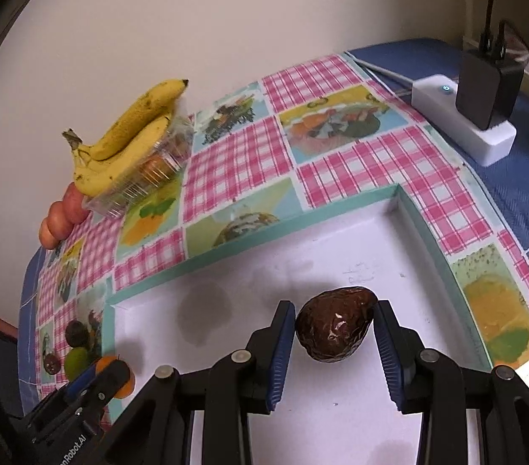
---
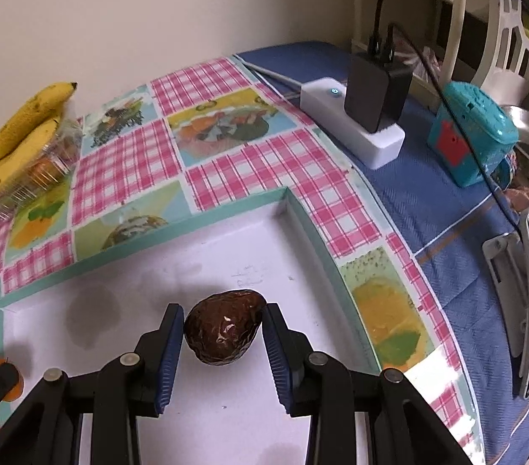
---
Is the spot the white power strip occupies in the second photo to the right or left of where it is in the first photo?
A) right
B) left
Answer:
B) left
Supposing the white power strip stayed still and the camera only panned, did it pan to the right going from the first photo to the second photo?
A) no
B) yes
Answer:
B) yes
